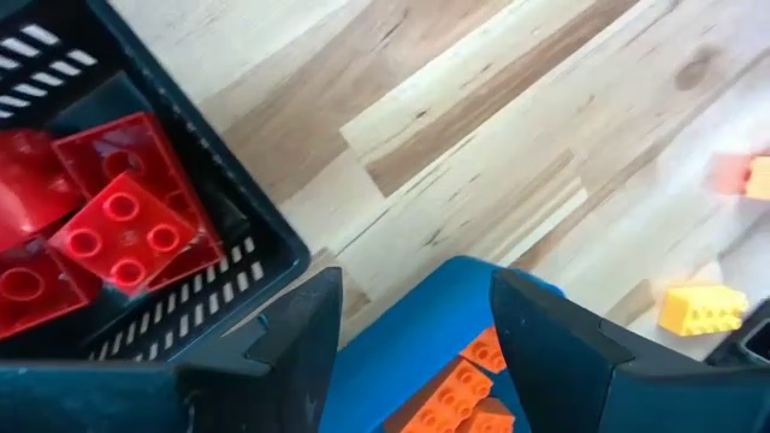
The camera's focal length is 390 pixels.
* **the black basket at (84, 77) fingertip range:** 6.0 inches
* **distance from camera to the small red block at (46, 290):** 5.8 inches
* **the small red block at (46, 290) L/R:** Left
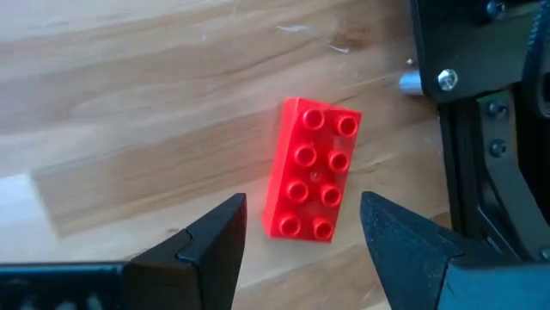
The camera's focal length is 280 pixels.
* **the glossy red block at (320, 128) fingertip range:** 1.4 inches
